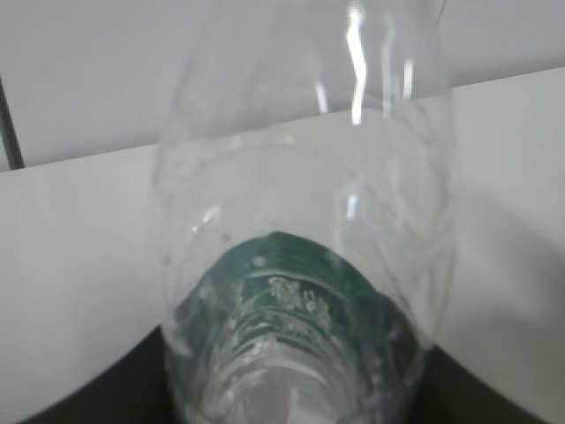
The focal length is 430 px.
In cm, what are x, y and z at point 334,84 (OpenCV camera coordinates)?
(5.0, -11.0, 42.2)

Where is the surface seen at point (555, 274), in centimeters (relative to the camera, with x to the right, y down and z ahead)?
(18.2, 5.1, 29.3)

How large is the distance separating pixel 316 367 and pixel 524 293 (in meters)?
0.24

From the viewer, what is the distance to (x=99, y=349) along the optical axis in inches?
8.15

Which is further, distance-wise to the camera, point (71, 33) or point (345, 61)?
point (345, 61)

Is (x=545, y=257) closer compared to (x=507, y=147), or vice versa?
(x=545, y=257)

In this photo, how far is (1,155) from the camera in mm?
299

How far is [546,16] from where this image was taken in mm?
559

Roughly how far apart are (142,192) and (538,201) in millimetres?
311

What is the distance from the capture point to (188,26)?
315mm

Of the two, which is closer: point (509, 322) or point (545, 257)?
point (509, 322)

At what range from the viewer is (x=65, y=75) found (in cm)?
29.1

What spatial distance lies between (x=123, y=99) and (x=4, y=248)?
0.434ft

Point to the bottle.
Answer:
(300, 222)

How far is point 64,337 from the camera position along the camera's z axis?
20.9 centimetres

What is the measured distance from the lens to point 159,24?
0.30 m

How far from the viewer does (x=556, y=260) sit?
30.4cm

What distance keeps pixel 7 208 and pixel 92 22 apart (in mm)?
128
